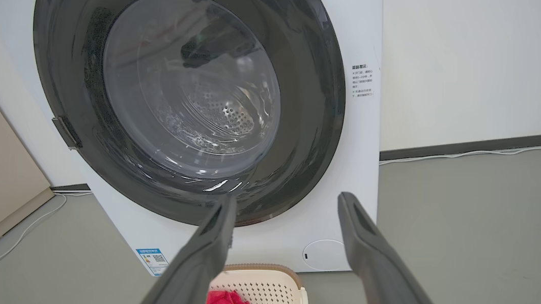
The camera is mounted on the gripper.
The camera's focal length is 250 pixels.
Is pixel (245, 232) or pixel (72, 135) the nearer one? Reply in plain English. Answer: Looks like pixel (72, 135).
How far away does pixel (170, 154) sit from the point where this was shot? Reply in plain English. Answer: Depth: 50.5 centimeters.
What is the depth value of pixel (218, 128)? Reply in plain English. Answer: Roughly 50.0 centimeters from the viewpoint.
Estimate how far from the lens pixel (178, 6) is. Reply in plain English. Answer: About 37.8 centimeters.
What is the distance between the camera and pixel (118, 211)? Reply in plain English. Answer: It's 58.3 centimeters away.
What's the depth to pixel (346, 22)? Reply in plain English. Answer: I'd say 34.8 centimeters.
how far away is pixel (245, 232) from pixel (170, 154)
Reply in plain English. Answer: Just about 23.1 centimeters.
Report the point-to-point distance between pixel (346, 22) and pixel (178, 6). Reply in plain English. Answer: It comes to 24.6 centimeters.
